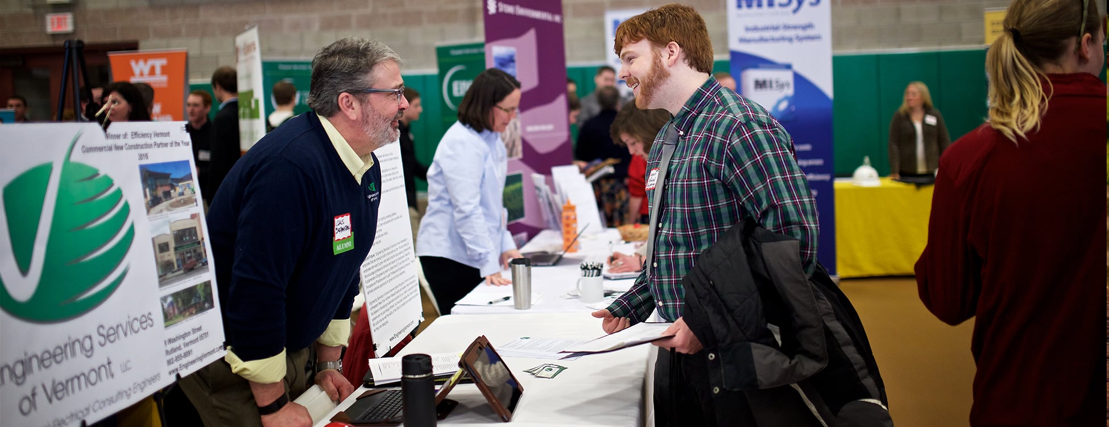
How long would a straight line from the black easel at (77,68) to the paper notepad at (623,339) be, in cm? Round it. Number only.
152
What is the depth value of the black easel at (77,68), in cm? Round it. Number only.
268
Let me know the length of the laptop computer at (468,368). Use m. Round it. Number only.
0.39
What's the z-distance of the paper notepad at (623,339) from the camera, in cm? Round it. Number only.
227
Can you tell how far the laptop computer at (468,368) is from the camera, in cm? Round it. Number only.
210
